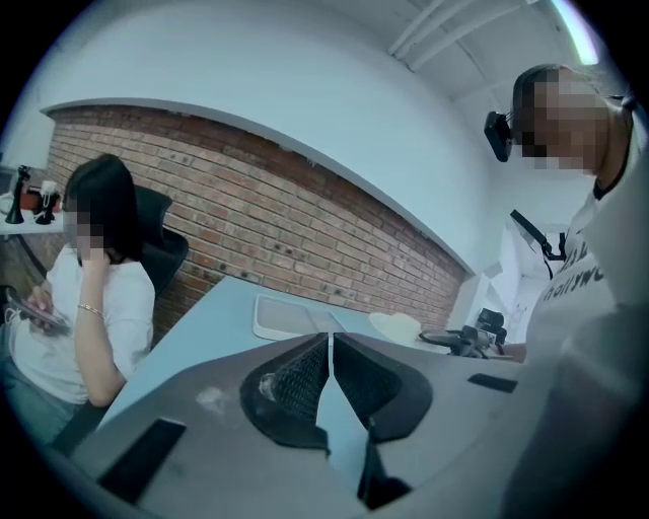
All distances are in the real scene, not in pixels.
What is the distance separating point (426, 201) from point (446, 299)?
1136mm

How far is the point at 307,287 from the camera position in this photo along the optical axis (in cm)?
81.7

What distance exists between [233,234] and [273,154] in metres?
0.442

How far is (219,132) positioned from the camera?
1.760 feet

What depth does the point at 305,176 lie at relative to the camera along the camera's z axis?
73.0 centimetres

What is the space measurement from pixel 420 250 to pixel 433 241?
197 millimetres

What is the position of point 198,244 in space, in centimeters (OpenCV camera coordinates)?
(-60.7, -6.7, 59.7)

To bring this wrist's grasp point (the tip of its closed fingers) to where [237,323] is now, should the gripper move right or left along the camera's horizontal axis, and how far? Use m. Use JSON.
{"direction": "left", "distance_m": 0.253}

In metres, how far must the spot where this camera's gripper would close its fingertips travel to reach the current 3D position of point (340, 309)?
0.784

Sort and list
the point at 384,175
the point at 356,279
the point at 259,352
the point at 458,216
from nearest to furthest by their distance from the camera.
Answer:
the point at 259,352 → the point at 384,175 → the point at 356,279 → the point at 458,216

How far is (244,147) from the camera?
1.970ft

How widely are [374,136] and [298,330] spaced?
97.1cm

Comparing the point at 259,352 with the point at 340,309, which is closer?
the point at 259,352

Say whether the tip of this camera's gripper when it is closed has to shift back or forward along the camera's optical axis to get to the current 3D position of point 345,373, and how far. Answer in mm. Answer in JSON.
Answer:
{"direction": "back", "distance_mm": 20}

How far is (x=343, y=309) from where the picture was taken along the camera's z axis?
875 millimetres

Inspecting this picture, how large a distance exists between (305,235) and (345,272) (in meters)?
0.312

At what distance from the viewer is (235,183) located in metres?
0.621

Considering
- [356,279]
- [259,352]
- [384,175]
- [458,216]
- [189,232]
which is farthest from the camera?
[458,216]

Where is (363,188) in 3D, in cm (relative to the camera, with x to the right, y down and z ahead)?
(19.8, -38.6, 77.6)

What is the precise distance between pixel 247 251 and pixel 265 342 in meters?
0.475

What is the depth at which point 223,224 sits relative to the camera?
0.630m

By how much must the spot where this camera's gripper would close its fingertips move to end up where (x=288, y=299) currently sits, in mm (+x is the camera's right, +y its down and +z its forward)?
(-194, 144, 604)

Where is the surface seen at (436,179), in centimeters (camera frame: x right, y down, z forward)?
(78.3, -56.6, 88.6)

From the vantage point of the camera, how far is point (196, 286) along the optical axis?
0.613 meters

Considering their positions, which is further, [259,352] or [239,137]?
[239,137]

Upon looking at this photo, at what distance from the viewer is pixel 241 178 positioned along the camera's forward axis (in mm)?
626
